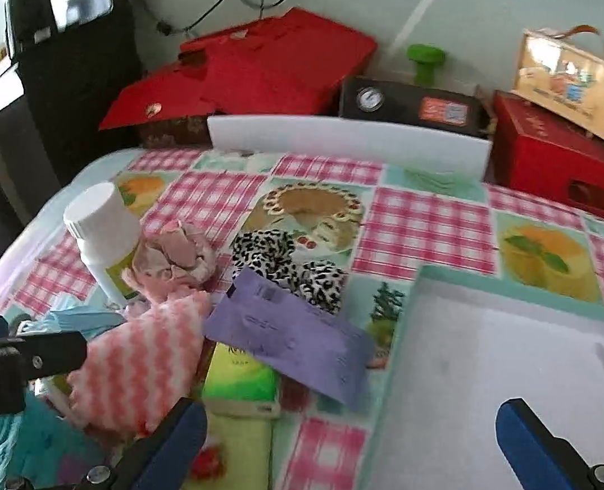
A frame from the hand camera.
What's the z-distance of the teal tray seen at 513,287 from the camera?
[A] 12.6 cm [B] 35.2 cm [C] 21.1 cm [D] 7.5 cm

[C]

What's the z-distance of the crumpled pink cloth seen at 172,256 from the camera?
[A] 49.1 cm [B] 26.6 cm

[B]

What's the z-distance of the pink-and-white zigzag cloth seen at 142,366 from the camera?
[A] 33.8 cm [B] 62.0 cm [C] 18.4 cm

[C]

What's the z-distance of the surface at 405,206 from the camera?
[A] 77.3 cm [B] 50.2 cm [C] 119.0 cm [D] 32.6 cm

[D]

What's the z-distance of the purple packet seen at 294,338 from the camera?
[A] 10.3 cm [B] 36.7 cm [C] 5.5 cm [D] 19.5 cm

[D]

